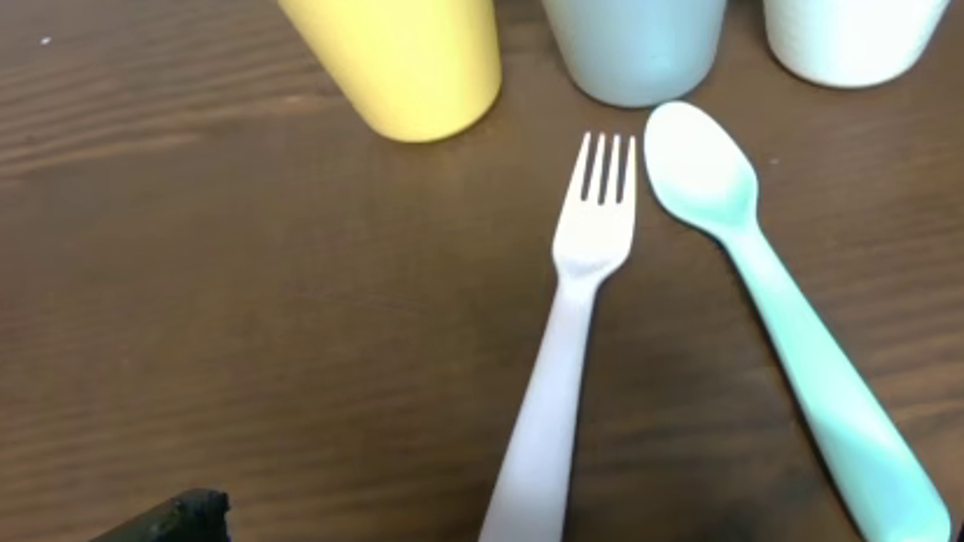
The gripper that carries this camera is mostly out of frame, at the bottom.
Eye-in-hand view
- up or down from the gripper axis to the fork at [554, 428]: down
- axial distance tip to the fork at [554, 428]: 10 cm
